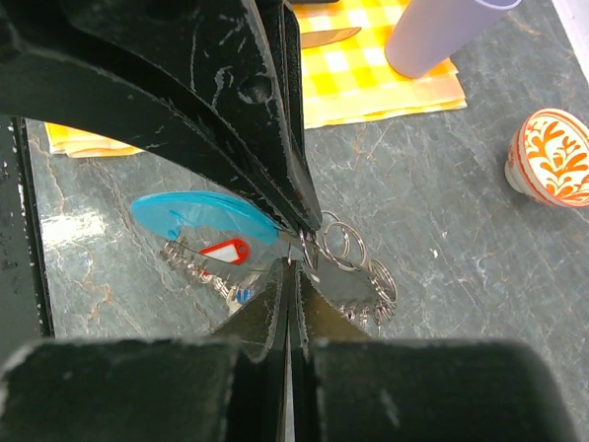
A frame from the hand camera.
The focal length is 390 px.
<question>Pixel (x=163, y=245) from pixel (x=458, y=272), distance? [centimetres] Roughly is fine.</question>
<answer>The distance separating pixel (x=163, y=245) and pixel (x=458, y=272) is roughly 29 centimetres.</answer>
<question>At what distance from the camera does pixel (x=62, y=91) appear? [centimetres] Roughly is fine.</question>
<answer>The camera is separated from pixel (x=62, y=91) by 7 centimetres.</answer>
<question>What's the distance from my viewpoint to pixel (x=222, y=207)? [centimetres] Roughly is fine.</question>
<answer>Pixel (x=222, y=207) sits 15 centimetres from the camera.</answer>
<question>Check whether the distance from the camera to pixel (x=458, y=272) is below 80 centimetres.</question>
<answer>Yes</answer>
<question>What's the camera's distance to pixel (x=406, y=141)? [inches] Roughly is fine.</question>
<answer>From the lens, pixel (x=406, y=141) is about 17 inches away.</answer>
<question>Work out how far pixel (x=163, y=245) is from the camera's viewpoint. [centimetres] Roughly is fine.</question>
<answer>From the lens, pixel (x=163, y=245) is about 32 centimetres away.</answer>
